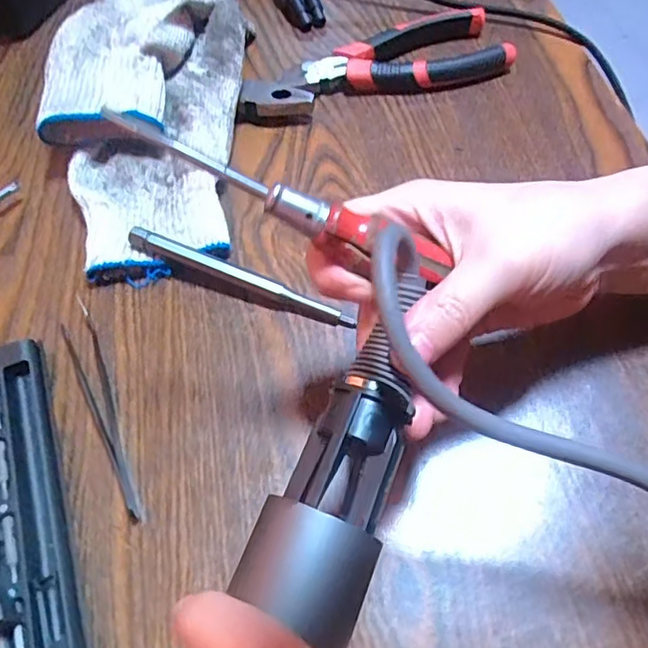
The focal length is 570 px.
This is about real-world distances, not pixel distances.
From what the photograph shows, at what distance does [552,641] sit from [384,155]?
0.272 metres

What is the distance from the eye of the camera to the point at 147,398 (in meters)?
0.284

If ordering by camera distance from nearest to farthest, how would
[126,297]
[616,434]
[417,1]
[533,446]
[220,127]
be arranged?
[533,446], [616,434], [126,297], [220,127], [417,1]

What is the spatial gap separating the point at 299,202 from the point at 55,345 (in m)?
0.174

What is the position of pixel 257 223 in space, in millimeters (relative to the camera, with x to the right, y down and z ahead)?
(-39, -60, 337)

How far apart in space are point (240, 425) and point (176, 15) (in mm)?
258

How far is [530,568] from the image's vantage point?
238mm

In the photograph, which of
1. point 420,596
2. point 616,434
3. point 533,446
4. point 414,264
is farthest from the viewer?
point 616,434

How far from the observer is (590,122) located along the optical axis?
36.9cm

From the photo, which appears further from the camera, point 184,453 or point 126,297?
point 126,297

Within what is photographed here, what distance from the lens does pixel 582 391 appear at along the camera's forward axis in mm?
275

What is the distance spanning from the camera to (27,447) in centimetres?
26.1

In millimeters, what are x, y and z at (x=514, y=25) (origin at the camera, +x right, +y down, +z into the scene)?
(143, -224, 422)

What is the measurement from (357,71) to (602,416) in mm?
267

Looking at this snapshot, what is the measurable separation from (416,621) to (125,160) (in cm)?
29.4

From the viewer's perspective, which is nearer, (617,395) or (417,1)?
(617,395)

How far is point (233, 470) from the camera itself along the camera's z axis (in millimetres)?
265

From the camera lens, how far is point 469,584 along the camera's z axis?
0.775 ft

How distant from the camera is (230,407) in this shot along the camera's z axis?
28.1 cm

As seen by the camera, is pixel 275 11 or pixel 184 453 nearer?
pixel 184 453

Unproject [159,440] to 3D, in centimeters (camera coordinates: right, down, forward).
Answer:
(-7.8, 5.5, 27.4)

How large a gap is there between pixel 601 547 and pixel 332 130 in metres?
0.283

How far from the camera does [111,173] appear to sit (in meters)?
0.345
